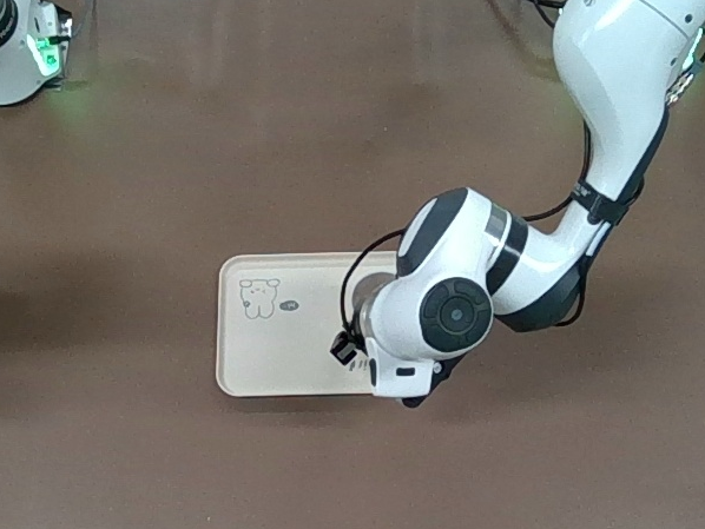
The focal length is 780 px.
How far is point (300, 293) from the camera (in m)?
1.156
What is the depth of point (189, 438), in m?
1.083
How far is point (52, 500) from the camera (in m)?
1.057
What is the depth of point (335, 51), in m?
1.295
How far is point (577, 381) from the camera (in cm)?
110.0
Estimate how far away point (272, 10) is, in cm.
133.0
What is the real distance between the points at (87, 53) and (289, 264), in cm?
53.0
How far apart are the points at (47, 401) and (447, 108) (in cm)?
77.0
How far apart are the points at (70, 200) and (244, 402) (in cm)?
43.8
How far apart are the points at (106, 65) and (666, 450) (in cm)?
106.2
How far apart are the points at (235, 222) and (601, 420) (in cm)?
61.0
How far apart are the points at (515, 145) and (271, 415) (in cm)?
58.3
